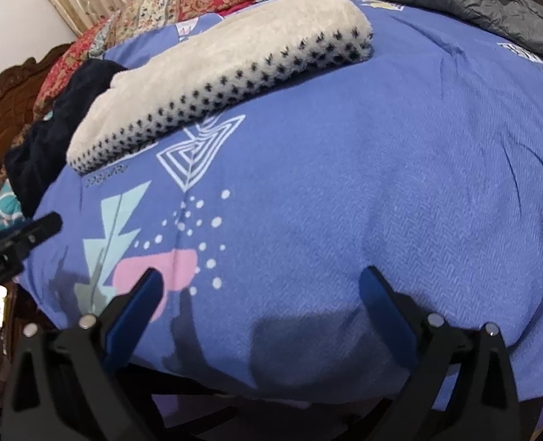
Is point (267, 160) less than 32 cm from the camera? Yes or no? Yes
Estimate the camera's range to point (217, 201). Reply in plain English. From where the picture was taken, point (217, 201) is about 15.8 cm away.
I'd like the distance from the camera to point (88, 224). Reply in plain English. The picture puts point (88, 224) at a depth of 22.1 cm.
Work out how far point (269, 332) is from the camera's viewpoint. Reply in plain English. The camera is separated from point (269, 332) by 11.0 cm.
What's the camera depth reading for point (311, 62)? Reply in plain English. Point (311, 62) is at a depth of 17.4 cm.
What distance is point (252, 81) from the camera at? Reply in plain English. Point (252, 81) lies at roughly 19.2 cm from the camera.
